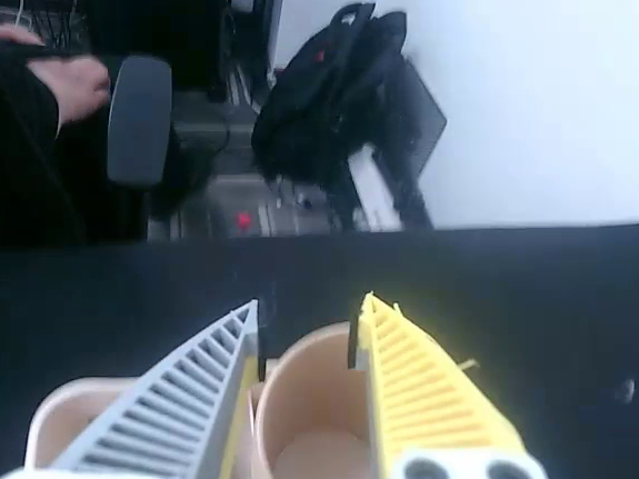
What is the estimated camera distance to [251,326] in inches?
4.61

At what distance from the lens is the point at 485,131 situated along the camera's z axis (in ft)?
2.950

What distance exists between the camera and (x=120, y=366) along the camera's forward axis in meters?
0.394

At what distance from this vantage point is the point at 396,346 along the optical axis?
0.357 ft

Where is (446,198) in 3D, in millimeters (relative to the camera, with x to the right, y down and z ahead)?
(257, -83, 1027)

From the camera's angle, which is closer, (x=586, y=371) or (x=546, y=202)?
(x=586, y=371)

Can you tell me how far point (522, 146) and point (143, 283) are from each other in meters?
0.645

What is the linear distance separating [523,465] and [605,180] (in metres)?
0.737

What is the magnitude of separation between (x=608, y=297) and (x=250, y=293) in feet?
1.267

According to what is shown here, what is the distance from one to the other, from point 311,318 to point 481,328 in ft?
0.551

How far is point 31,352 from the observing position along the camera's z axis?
385mm

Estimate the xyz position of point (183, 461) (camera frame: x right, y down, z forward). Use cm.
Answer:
(-2.2, 3.5, 8.0)

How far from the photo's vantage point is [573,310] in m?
0.530

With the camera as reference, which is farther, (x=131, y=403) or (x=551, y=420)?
(x=551, y=420)

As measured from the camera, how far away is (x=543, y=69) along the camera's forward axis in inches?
29.96

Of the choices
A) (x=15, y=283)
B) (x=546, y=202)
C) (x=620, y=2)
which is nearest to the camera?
(x=15, y=283)

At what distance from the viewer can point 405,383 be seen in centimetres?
9.8
